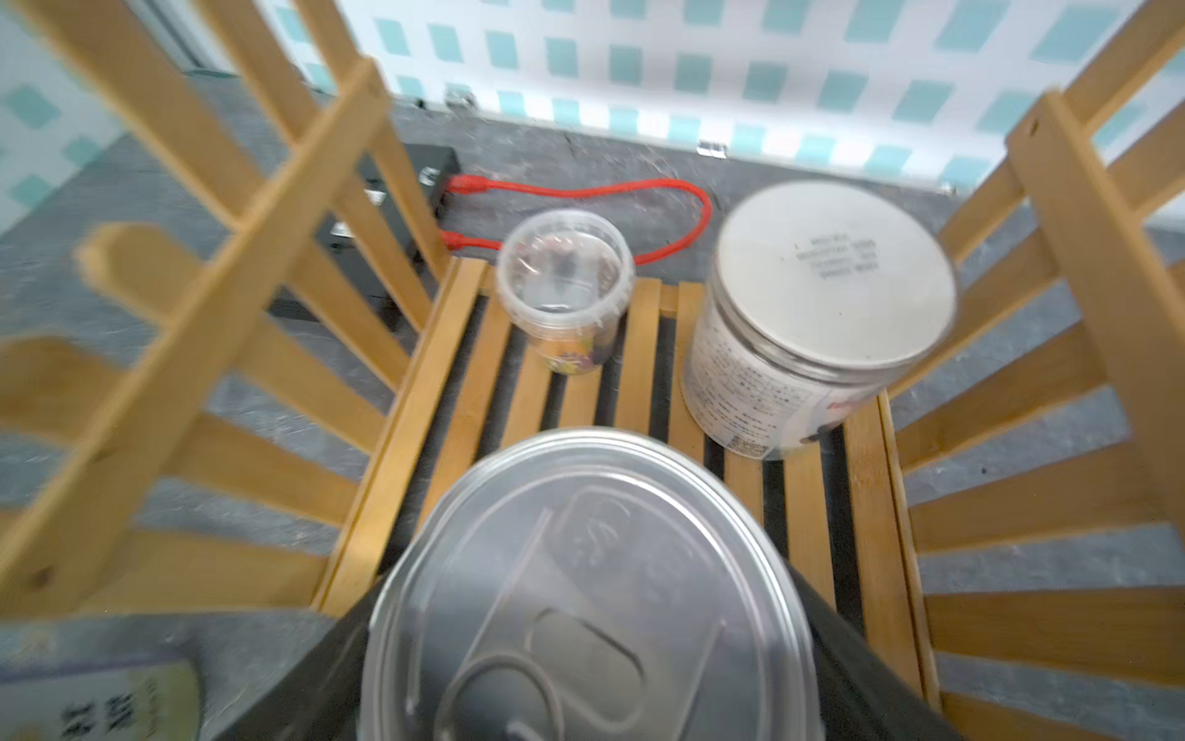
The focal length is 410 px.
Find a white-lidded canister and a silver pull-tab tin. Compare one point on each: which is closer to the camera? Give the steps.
White-lidded canister: at (827, 301), depth ≈ 15.2 cm
Silver pull-tab tin: at (590, 578), depth ≈ 7.8 cm
Comparison: 7.8 < 15.2
Answer: silver pull-tab tin
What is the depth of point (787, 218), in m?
0.175
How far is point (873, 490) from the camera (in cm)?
21.9
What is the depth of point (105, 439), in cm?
11.2
